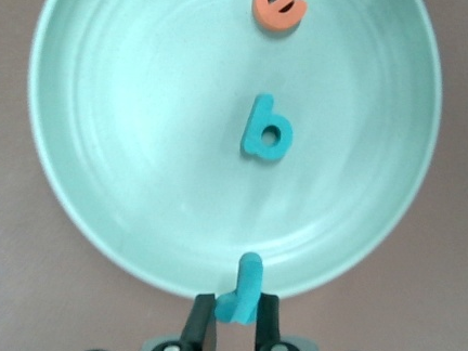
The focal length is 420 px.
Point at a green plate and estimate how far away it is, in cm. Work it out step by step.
Pixel: (132, 122)
Edge pixels: (29, 102), (440, 102)
Apparent span = 440 - 29 = 411 px
Real span ≈ 19.8 cm
Distance = focal length · real span / apparent span = 420 · 19.8 / 411 = 20.2 cm
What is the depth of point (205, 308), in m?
0.146
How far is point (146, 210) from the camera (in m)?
0.212
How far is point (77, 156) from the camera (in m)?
0.194
